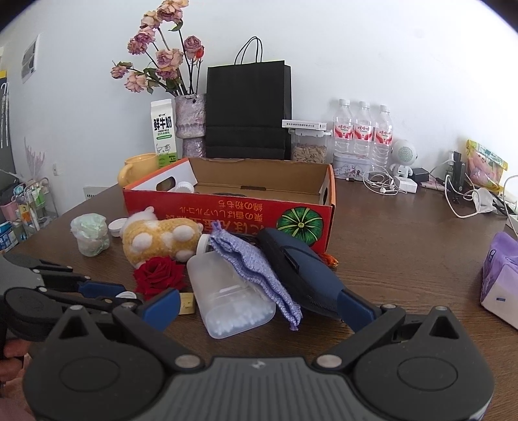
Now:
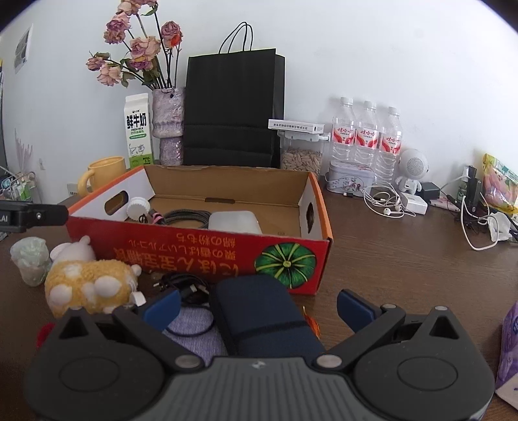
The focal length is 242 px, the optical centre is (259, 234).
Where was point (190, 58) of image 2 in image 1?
[209, 68]
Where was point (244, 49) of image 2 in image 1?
[257, 60]
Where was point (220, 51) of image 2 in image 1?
[235, 62]
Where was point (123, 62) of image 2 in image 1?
[146, 71]
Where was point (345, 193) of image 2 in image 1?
[348, 178]
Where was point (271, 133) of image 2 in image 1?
[283, 131]
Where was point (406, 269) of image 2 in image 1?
[398, 227]
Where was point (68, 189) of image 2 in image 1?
[85, 193]
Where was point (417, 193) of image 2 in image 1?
[409, 176]
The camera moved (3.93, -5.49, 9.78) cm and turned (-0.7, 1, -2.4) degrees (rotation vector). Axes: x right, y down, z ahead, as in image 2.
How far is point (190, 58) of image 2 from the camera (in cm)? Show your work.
Match in image 1: (209, 68)
Lens distortion: too large to triangulate
Depth ≈ 49.5 cm
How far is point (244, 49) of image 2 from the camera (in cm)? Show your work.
Match in image 1: (257, 60)
Lens distortion: too large to triangulate
Depth ≈ 52.3 cm
